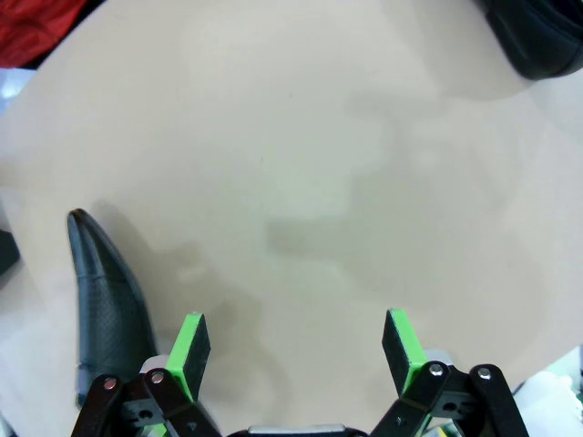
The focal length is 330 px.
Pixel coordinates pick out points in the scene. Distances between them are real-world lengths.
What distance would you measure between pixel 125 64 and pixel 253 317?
0.928 feet

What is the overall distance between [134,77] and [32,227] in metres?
0.23

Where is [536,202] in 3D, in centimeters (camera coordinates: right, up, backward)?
(22.5, 2.1, -24.3)

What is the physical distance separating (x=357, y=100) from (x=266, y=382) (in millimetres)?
282

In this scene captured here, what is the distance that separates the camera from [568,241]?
243 mm

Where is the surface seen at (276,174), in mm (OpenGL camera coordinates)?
(-13, 43, -274)

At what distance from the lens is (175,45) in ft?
0.87

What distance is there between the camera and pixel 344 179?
0.27m

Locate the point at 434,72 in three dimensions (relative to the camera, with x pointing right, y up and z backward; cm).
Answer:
(12.1, 12.9, -23.9)

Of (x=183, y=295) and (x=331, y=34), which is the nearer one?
(x=331, y=34)

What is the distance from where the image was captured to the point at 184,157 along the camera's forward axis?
283 mm

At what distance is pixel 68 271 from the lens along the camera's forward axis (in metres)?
0.33

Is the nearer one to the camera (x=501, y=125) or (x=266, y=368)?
(x=501, y=125)

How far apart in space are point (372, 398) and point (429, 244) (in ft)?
0.55

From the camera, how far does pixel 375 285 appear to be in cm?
27.8

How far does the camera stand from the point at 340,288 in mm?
283

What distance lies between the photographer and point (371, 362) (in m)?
0.29

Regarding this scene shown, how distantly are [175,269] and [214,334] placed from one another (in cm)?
7.6

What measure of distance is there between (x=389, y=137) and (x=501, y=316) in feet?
0.67

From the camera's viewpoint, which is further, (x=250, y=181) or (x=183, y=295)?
(x=183, y=295)

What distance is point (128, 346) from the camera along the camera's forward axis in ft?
0.84
